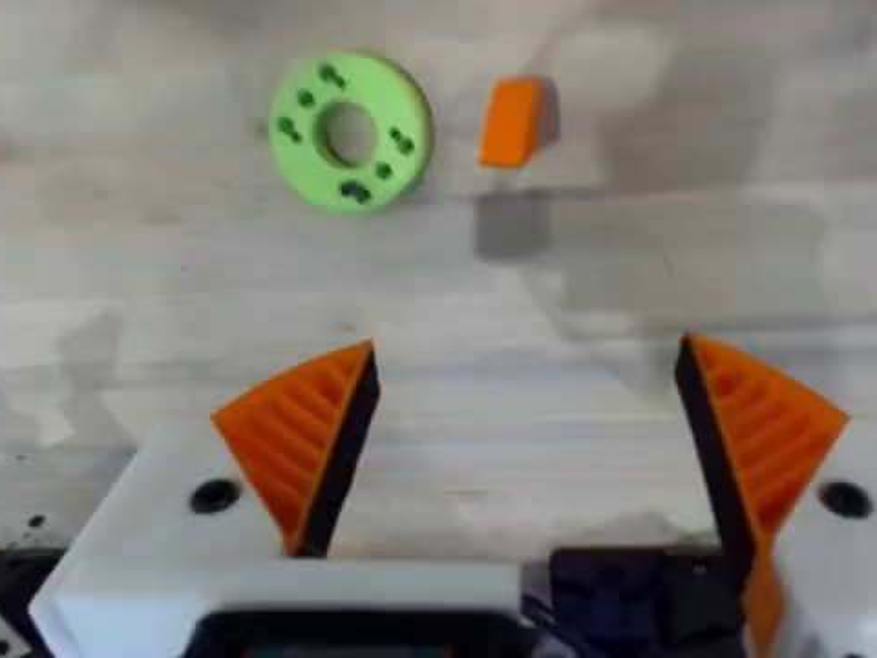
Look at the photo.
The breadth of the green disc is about 9.1 cm.
